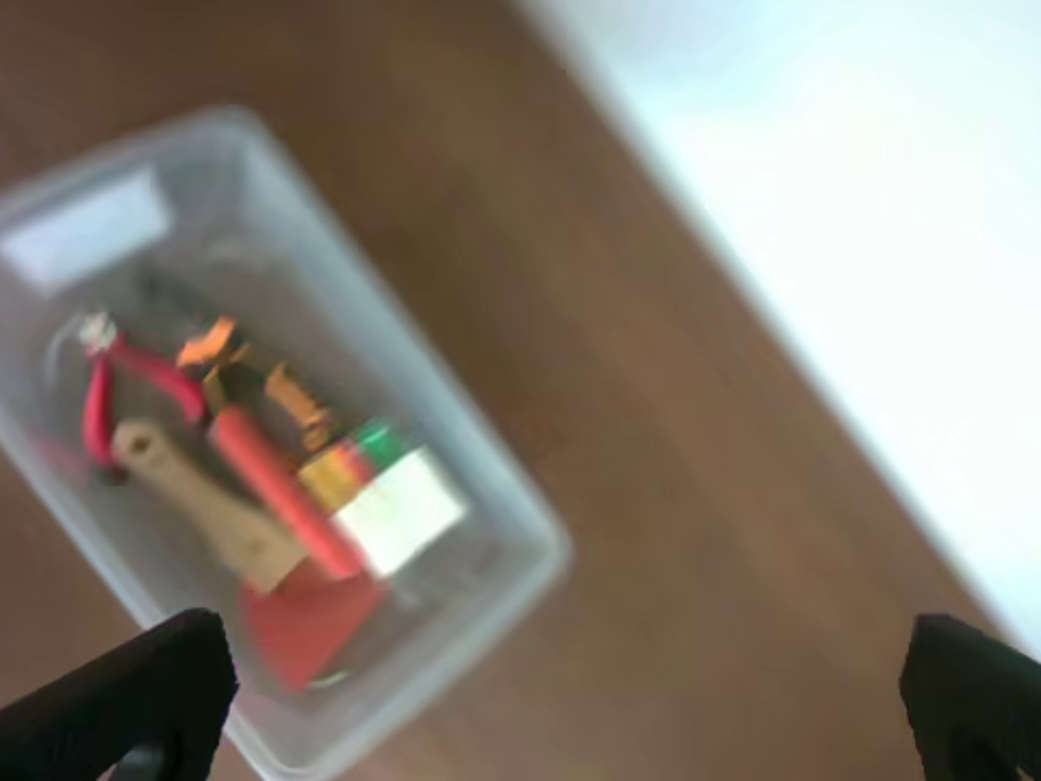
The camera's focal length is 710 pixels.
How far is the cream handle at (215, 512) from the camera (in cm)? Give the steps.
True size ≈ 13.5 cm
Edge pixels: (119, 424), (286, 576)
Size in the image = sqrt((286 - 119)^2 + (576 - 424)^2) = 226 px
Distance from the camera = focal length * true size / size in the image = 710 * 13.5 / 226 = 42.4 cm
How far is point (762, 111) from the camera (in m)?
0.486
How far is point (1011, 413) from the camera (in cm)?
47.6
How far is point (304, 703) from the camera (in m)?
0.419
